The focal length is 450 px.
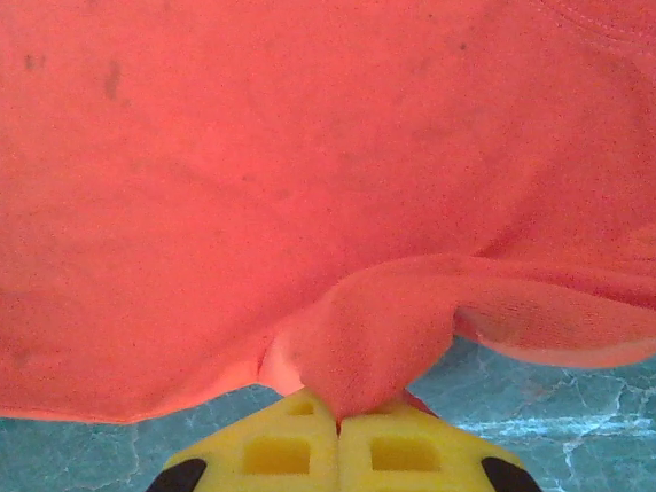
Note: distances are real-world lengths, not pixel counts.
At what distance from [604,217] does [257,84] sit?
0.180 metres

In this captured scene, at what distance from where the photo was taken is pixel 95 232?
30.9 centimetres

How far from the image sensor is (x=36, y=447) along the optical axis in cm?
36.5

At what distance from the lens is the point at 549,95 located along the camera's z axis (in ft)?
0.596

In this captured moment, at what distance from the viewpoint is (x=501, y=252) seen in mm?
195

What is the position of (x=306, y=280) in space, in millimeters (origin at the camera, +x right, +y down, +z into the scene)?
(-11, 18, 241)

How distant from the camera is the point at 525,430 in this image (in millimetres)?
200

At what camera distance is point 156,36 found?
268 mm

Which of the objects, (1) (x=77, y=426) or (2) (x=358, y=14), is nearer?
(2) (x=358, y=14)

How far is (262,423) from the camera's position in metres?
0.074

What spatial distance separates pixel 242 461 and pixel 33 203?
1.125 ft

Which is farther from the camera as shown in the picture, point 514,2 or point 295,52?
point 295,52

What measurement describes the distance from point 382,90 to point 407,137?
0.026m

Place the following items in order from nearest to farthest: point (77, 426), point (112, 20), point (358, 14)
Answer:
point (358, 14)
point (112, 20)
point (77, 426)

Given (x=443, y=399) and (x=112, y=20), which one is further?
(x=112, y=20)

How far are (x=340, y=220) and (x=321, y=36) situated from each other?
93 millimetres

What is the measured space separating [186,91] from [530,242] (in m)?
0.205

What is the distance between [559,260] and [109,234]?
0.271 meters

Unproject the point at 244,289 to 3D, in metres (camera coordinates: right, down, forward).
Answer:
(-0.048, 0.025, 0.259)

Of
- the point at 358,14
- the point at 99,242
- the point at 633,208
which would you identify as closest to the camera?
the point at 633,208

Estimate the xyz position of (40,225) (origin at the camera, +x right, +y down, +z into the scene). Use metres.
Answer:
(-0.212, -0.015, 0.334)

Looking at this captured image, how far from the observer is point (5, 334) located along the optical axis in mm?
354

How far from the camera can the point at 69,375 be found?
32.5 cm
